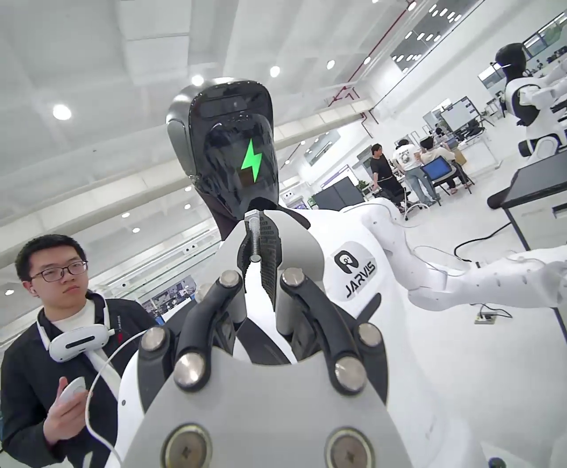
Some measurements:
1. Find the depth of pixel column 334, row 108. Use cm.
682.7 centimeters
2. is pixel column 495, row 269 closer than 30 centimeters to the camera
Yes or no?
No
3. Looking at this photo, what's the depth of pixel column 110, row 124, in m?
3.689 meters
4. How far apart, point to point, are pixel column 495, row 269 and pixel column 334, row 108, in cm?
765.1 centimeters
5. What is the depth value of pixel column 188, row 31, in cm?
321.0 centimeters
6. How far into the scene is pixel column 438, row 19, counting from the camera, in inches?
182.9 inches
